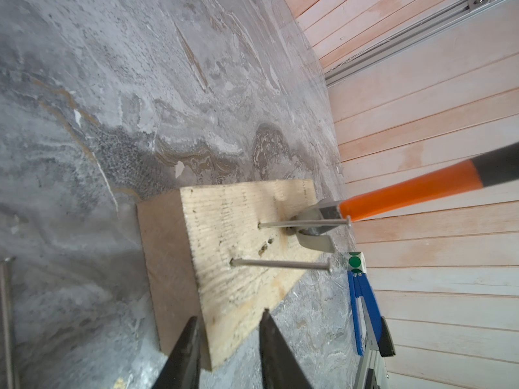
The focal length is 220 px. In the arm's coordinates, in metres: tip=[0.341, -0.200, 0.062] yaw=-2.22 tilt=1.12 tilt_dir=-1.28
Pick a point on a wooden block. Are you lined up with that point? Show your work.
Wooden block: at (227, 218)
Going straight down, the gripper lands at: (216, 320)
Offset right in the image ≈ 0.007 m
Offset up in the image ≈ 0.047 m
Image right, in the arm's axes = (cos(yaw), sin(yaw)) = (cos(-2.22), sin(-2.22)) = (-0.605, -0.797)
Image up, in the arm's axes = (-sin(yaw), cos(yaw)) = (0.797, -0.605)
Move = offset right × image right + offset up × image up = 0.007 × (-0.605, -0.797) + 0.047 × (0.797, -0.605) = (0.033, -0.034) m
Target = tip + move = (0.341, -0.200) + (0.033, -0.034) = (0.374, -0.234) m
Length of the move = √(0.033² + (-0.034)²) = 0.047 m
Lined up (within 0.02 m)? 0.047 ≥ 0.02, so no
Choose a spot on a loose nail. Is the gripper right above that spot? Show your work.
Loose nail: at (4, 320)
Going straight down, the gripper lands at: (216, 320)
Offset right in the image ≈ -0.067 m
Offset up in the image ≈ 0.004 m
Image right, in the arm's axes = (cos(yaw), sin(yaw)) = (cos(-2.22), sin(-2.22)) = (-0.605, -0.797)
Image up, in the arm's axes = (-sin(yaw), cos(yaw)) = (0.797, -0.605)
Move = offset right × image right + offset up × image up = -0.067 × (-0.605, -0.797) + 0.004 × (0.797, -0.605) = (0.044, 0.051) m
Target = tip + move = (0.341, -0.200) + (0.044, 0.051) = (0.385, -0.149) m
Length of the move = √(0.044² + 0.051²) = 0.067 m
Lined up (within 0.02 m)? 0.067 ≥ 0.02, so no
